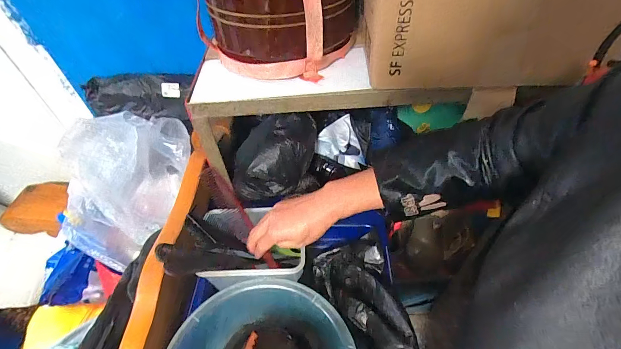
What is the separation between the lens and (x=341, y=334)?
39.4cm

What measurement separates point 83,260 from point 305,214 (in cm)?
65.2

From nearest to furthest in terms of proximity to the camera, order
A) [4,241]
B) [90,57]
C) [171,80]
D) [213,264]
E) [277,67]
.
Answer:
[213,264] < [277,67] < [171,80] < [90,57] < [4,241]

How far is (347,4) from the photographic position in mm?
454

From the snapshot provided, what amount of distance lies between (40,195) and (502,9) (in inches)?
50.01

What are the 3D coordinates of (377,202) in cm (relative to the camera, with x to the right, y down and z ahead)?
(8.5, 3.6, 38.8)

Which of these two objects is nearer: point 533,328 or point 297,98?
point 533,328

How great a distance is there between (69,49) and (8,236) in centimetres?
68.5

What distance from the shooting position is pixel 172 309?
0.498 meters

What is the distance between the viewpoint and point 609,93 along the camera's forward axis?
0.740ft

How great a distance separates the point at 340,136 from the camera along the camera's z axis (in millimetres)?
652

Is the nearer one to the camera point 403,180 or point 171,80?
point 403,180

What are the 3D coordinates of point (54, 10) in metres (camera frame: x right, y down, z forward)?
(-0.579, -0.372, 0.697)

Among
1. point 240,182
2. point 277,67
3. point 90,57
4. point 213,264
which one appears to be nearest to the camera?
point 213,264

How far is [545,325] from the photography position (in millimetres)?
184

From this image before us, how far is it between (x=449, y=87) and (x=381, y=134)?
201 mm

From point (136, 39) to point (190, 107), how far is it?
0.472m

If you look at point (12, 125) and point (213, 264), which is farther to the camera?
point (12, 125)

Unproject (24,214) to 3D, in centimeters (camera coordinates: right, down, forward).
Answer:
(-88.4, 12.3, 95.3)

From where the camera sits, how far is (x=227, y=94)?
0.557 m

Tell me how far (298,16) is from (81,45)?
660 mm

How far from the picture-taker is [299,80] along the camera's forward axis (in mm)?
481

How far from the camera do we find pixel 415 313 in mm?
1211
